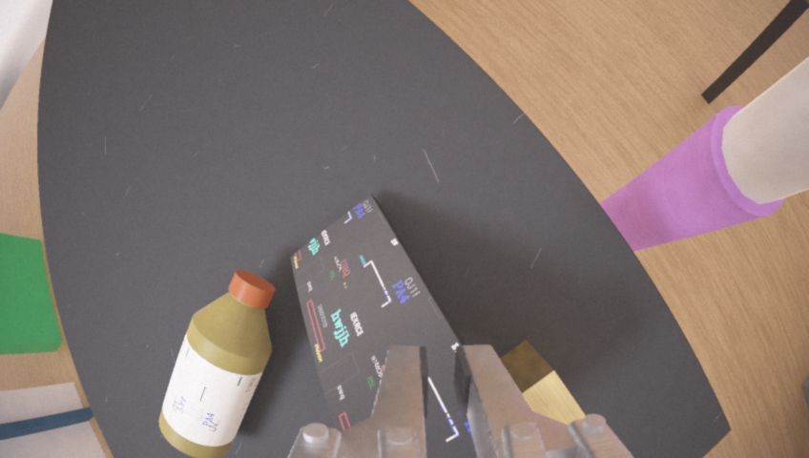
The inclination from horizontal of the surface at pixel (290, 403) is 0°.
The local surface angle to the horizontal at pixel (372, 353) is 34°.
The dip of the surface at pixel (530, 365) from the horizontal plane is 90°.
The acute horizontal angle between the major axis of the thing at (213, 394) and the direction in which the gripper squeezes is 63°.
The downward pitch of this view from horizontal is 76°.
